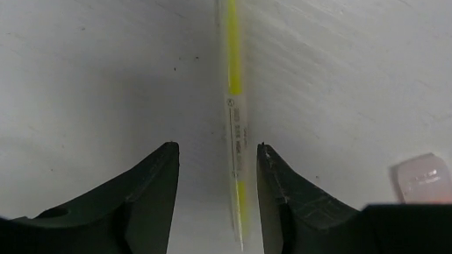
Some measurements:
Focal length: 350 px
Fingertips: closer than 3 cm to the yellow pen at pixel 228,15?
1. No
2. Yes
1. No
